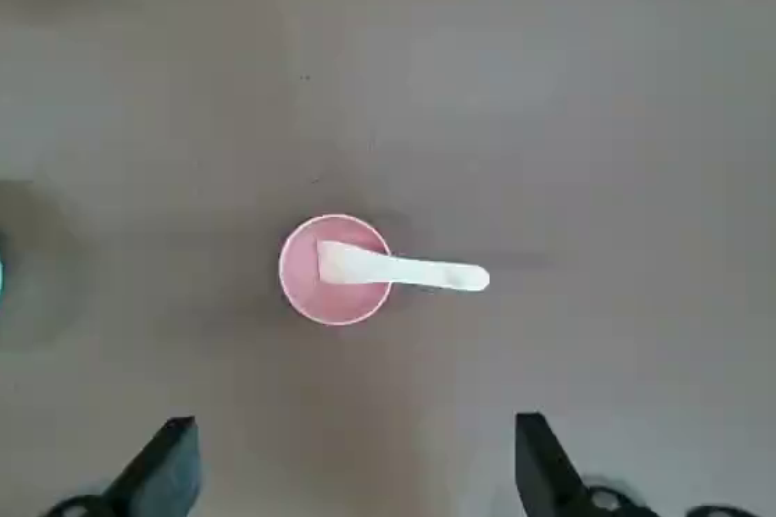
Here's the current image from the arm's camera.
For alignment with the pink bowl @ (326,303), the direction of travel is left.
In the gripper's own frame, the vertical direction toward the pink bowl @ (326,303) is down.
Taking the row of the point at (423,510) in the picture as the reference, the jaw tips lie above it.
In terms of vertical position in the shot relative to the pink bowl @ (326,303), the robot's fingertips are further down.
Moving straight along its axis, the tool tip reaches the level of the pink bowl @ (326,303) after 43.3 centimeters.
